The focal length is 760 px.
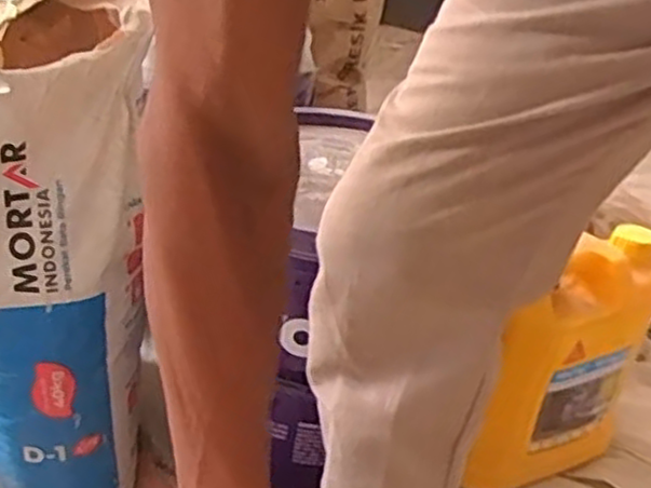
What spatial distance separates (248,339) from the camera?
36.5 cm

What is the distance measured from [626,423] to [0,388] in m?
0.78

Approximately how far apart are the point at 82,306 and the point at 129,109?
0.18 m

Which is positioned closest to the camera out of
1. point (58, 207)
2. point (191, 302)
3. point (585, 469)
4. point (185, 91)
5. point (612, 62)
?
point (185, 91)

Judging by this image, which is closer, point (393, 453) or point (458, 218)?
point (458, 218)

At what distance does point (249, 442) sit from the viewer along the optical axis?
384 millimetres

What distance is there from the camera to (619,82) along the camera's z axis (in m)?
0.41

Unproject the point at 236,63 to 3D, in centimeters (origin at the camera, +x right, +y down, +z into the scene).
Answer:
(-3.4, -6.7, 28.5)

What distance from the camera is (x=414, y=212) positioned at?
0.44m

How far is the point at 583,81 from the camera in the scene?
415 mm

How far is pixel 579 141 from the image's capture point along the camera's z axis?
1.419 feet

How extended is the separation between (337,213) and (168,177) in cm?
16.4

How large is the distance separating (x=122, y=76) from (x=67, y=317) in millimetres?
215

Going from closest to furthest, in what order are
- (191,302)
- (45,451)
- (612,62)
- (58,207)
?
(191,302), (612,62), (58,207), (45,451)

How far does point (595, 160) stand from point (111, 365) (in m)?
0.46

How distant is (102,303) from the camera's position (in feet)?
2.18

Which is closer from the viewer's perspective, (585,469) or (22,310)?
(22,310)

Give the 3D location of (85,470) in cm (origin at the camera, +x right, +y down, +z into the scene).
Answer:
(-23.6, 22.5, 71.8)

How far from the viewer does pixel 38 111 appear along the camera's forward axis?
592mm

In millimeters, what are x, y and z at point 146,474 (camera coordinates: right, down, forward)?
(-206, 267, 850)

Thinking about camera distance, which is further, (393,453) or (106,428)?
(106,428)

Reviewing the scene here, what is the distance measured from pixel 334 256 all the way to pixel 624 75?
17.2cm

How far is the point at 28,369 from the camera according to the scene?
0.65 metres
